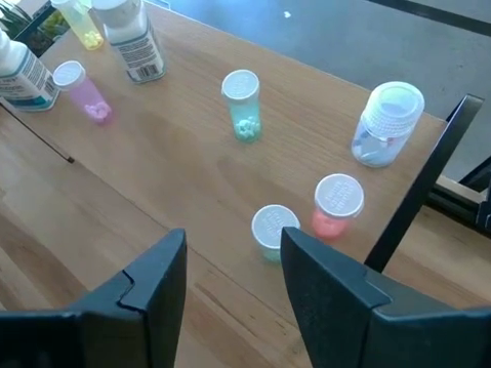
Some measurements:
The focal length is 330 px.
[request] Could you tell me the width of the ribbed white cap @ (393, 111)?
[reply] 0.031 metres
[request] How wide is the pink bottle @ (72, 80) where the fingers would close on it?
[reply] 0.023 metres
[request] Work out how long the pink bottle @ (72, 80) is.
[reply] 0.067 metres
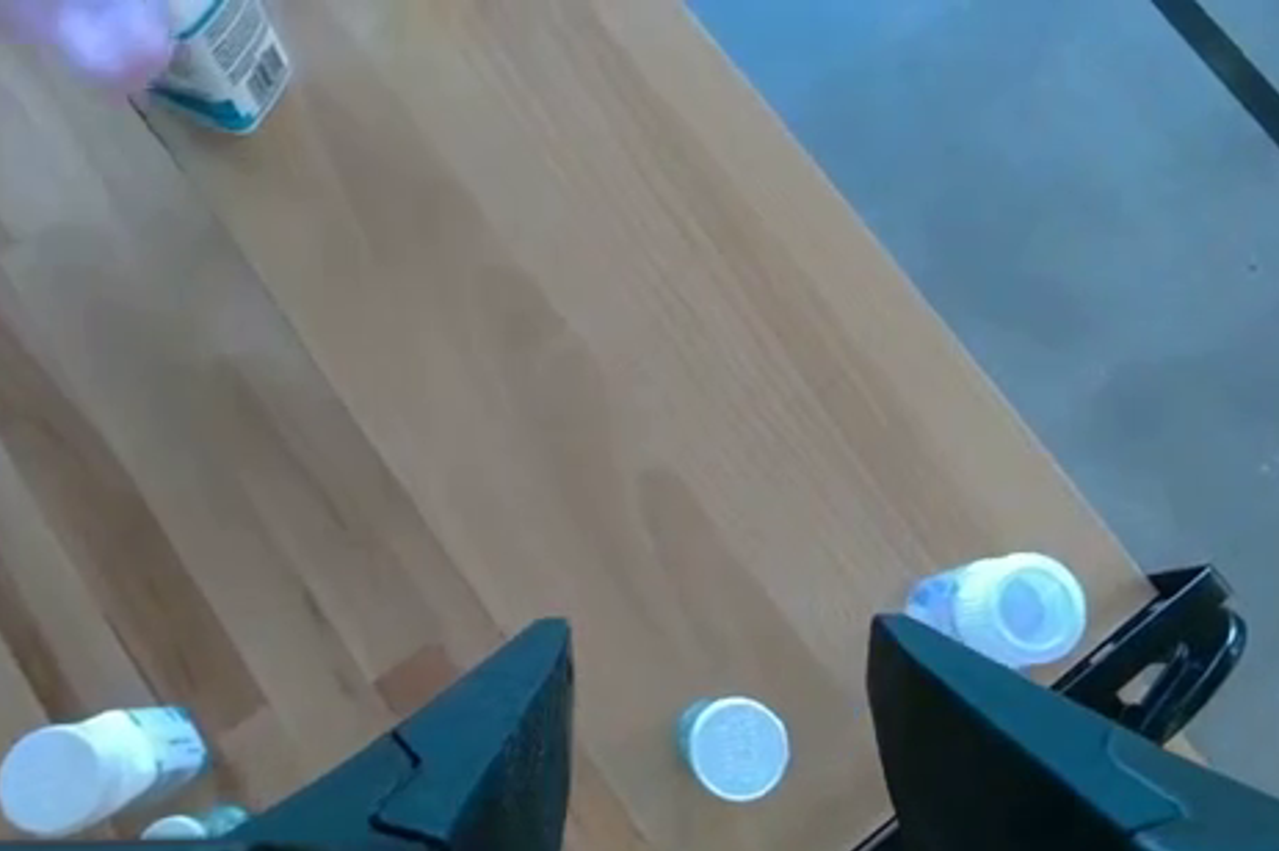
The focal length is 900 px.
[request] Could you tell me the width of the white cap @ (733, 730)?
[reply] 0.028 metres
